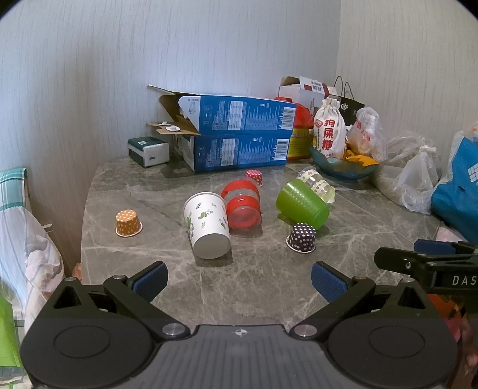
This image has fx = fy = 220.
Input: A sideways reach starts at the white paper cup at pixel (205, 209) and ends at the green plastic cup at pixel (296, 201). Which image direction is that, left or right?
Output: Right
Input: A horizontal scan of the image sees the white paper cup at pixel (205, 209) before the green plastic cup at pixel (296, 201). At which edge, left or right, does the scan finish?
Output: Right
